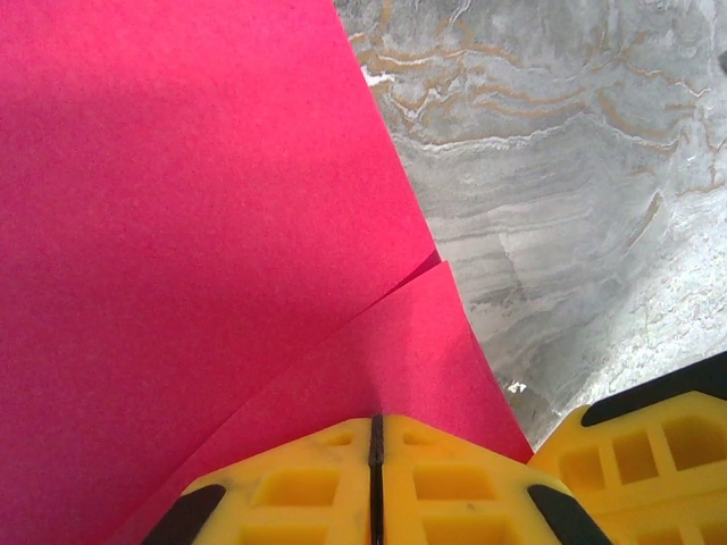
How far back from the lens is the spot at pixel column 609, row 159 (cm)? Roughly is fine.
Approximately 13 cm.

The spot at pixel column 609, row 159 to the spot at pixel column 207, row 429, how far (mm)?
That's roughly 126 mm.

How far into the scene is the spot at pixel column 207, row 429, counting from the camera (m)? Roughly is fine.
Close to 0.07 m.

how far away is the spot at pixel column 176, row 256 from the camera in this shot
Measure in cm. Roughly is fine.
The camera is 7 cm from the spot at pixel column 176, row 256.

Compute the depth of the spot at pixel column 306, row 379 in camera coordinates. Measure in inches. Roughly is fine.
Roughly 3 in.

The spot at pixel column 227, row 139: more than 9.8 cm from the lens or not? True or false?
False

